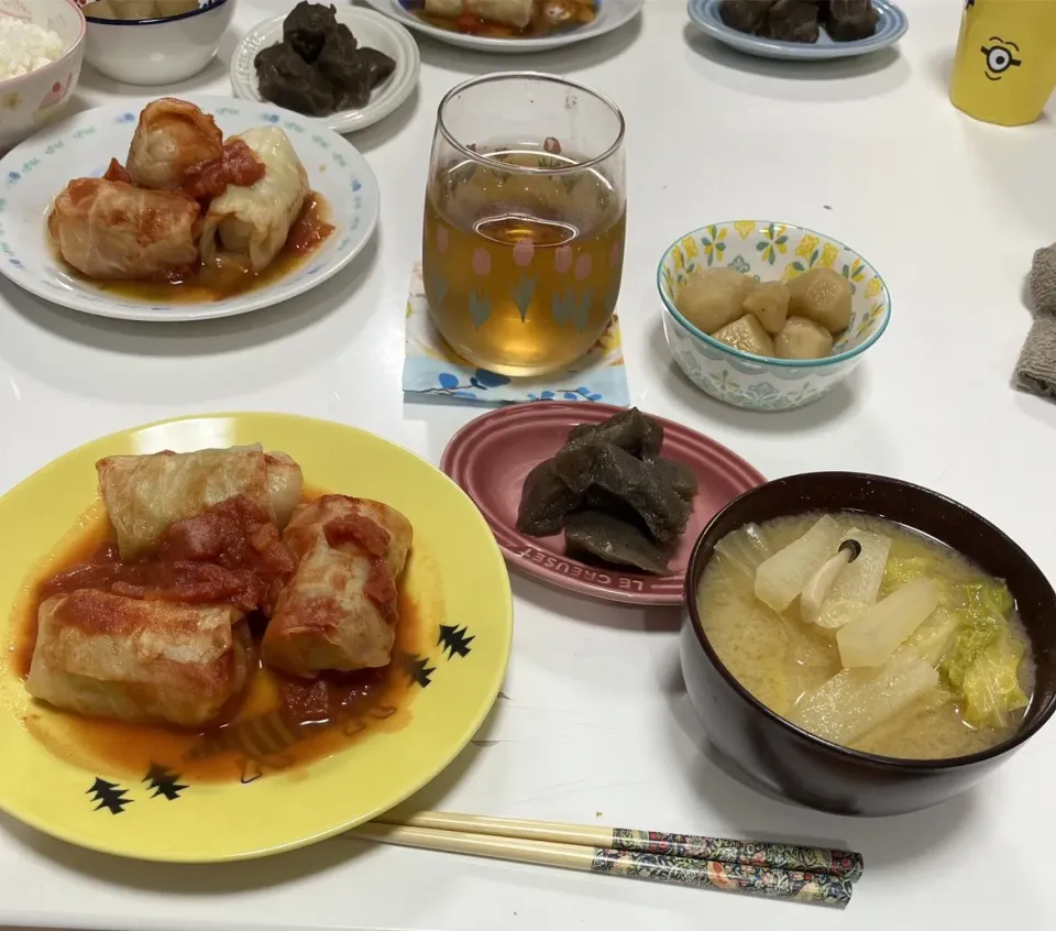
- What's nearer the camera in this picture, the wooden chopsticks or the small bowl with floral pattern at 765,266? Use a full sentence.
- Between the wooden chopsticks and the small bowl with floral pattern at 765,266, the one closer to the camera is the wooden chopsticks.
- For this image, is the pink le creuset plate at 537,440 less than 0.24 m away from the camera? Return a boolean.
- false
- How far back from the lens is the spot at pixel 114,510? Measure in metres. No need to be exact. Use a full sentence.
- Looking through the camera, the spot at pixel 114,510 is about 0.50 m away.
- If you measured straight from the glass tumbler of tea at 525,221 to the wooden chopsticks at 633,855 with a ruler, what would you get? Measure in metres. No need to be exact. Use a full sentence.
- The distance from the glass tumbler of tea at 525,221 to the wooden chopsticks at 633,855 is 0.25 m.
